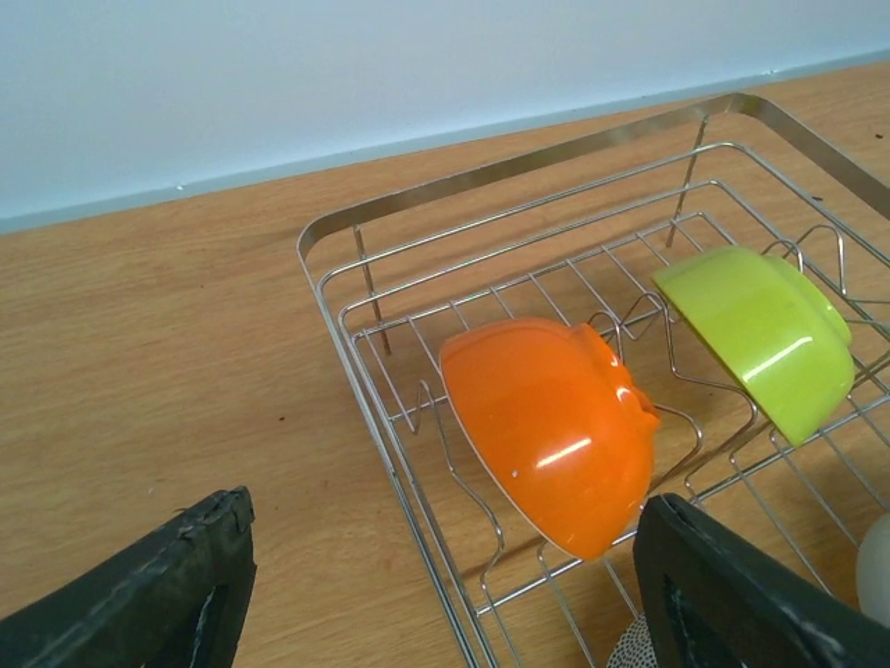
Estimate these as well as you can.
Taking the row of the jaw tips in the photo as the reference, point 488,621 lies below it.
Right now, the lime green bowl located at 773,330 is 214 millimetres from the gripper tips.
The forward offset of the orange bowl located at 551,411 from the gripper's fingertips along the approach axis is 108 millimetres.
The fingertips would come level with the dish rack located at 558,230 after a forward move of 347 millimetres.
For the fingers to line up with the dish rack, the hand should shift 86 millimetres to the right.
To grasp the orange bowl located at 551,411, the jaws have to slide right.
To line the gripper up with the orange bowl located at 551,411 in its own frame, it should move 41 millimetres to the right and 50 millimetres down.
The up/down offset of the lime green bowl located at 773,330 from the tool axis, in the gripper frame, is 35 millimetres down.
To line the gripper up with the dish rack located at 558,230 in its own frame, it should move 86 millimetres to the right and 44 millimetres down.
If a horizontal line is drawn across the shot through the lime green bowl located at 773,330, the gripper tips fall below it.
